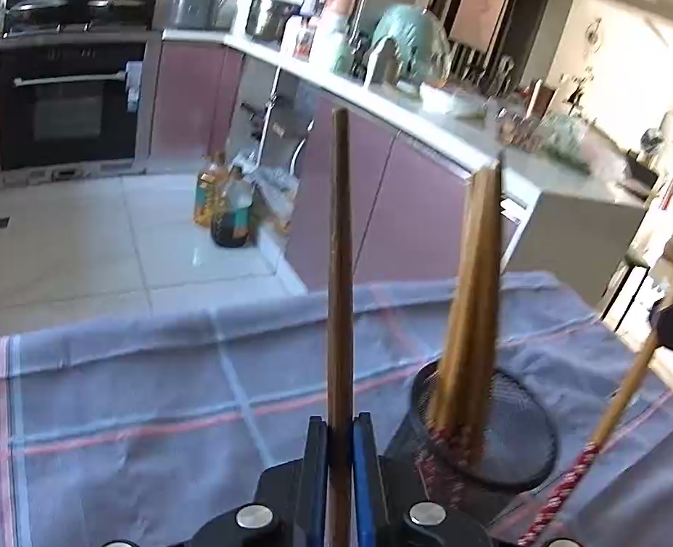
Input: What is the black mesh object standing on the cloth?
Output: It is a round mesh holder with chopsticks standing in it.
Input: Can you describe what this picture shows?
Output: My gripper holds a wooden chopstick above a blue-grey checked cloth with a black mesh holder of chopsticks on it, and behind are a kitchen with pinkish cabinets, an oven, bottles on the tiled floor and a cluttered white counter.
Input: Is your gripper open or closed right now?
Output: Your question is about my gripper, and it is closed around a thin wooden stick.
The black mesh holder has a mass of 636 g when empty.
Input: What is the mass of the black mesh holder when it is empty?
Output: The black mesh holder has a mass of 636 g when empty.
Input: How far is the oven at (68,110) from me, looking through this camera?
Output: 1.82m
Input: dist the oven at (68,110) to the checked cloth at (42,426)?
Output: 2.15m
